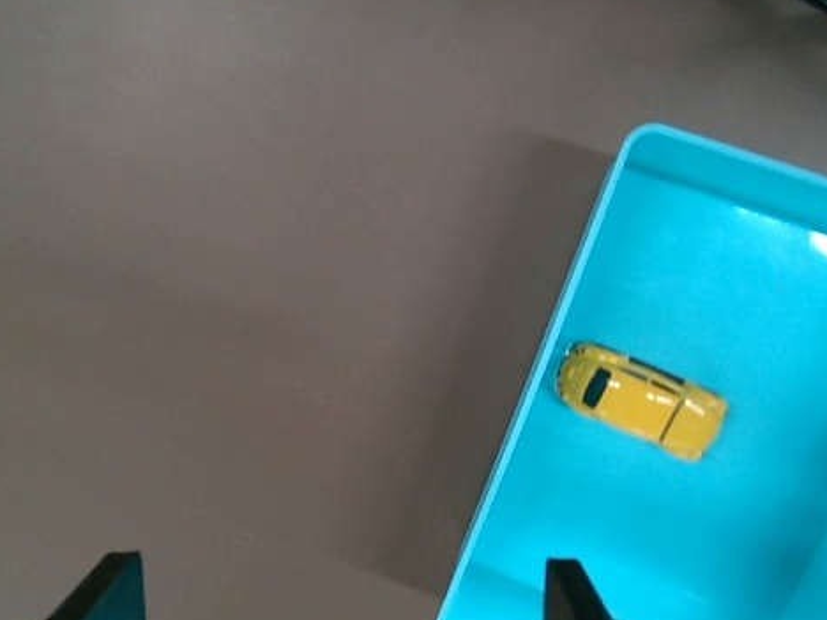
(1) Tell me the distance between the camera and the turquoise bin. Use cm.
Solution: approximately 46.1 cm
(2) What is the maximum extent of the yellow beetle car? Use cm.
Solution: approximately 10.4 cm
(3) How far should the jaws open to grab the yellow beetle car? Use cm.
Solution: approximately 4.5 cm
